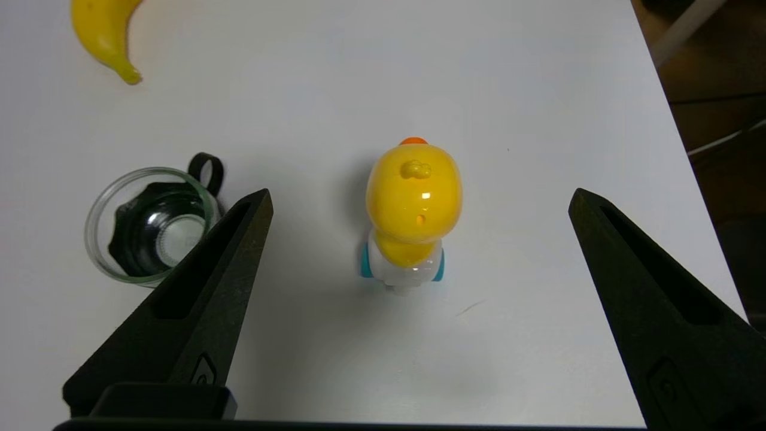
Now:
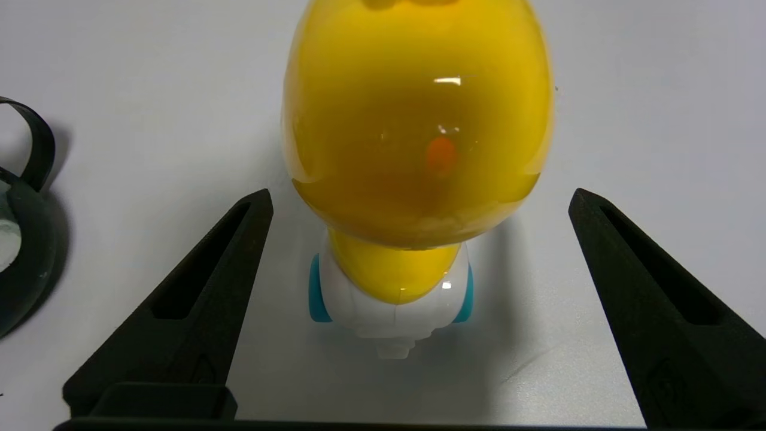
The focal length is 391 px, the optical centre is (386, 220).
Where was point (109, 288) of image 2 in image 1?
hidden
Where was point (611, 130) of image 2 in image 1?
[535, 179]
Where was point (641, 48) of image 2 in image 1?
[564, 124]
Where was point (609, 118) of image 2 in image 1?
[535, 171]
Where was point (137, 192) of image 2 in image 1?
hidden
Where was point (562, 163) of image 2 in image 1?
[501, 199]
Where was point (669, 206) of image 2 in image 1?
[562, 228]
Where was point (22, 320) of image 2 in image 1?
hidden
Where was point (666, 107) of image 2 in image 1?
[572, 165]
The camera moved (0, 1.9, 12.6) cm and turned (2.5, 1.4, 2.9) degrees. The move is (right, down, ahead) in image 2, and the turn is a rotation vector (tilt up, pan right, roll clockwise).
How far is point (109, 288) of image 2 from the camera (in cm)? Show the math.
Same point in image 1: hidden, so can't triangulate
Estimated depth ≈ 14.5 cm
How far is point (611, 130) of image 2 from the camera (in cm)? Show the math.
Same point in image 1: (535, 179)
Lens distortion: small
Corrected for the turn = (535, 179) rotated by (-2.5, -1.4, -2.9) degrees = (522, 189)
Shift in x = 522 - 611 = -89 px
Pixels from centre = 522 - 386 = 136 px
Depth = (focal length * move right - pixels from centre * move ahead) / shift = (391 * 0 - 136 * 12.6) / (-89) = (0 - 1713.6) / (-89) = -1713.6 / (-89) = 19.3 cm
